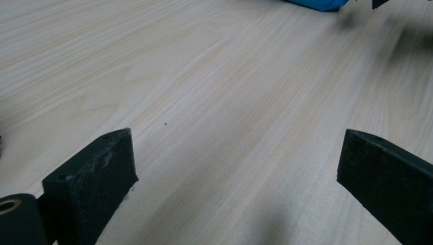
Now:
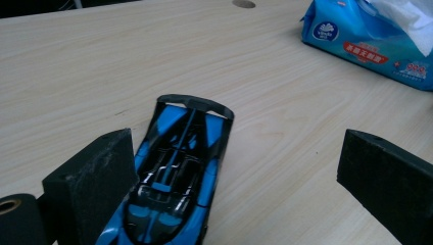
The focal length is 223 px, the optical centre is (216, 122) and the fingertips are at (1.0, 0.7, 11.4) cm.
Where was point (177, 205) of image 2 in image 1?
out of view
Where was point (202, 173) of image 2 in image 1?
out of view
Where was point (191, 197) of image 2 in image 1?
out of view
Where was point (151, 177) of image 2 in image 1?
out of view
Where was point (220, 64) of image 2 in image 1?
[37, 15]
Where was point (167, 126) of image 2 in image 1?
out of view
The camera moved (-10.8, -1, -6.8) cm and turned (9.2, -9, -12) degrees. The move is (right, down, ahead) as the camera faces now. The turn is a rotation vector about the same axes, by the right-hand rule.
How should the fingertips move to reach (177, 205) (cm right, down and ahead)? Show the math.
In image 1: out of view, so can't triangulate
Depth ≈ 13.6 cm
Right of the camera = (x - centre x) · depth / focal length = (177 - 216) · 13.6 / 223 = -2.4 cm
Down from the camera = (y - centre y) · depth / focal length = (205 - 122) · 13.6 / 223 = 5.1 cm
From the fingertips = (right, down, depth) - fingertips = (-2.4, 5.1, 13.6) - (1.0, 0.7, 11.4) = (-3.4, 4.4, 2.2) cm
Between the fingers? no
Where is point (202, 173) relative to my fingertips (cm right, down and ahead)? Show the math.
In image 1: out of view, so can't triangulate
Depth ≈ 15.3 cm
Right of the camera = (x - centre x) · depth / focal length = (202 - 216) · 15.3 / 223 = -1.0 cm
Down from the camera = (y - centre y) · depth / focal length = (173 - 122) · 15.3 / 223 = 3.5 cm
From the fingertips = (right, down, depth) - fingertips = (-1.0, 3.5, 15.3) - (1.0, 0.7, 11.4) = (-2.0, 2.8, 3.9) cm
Between the fingers? no
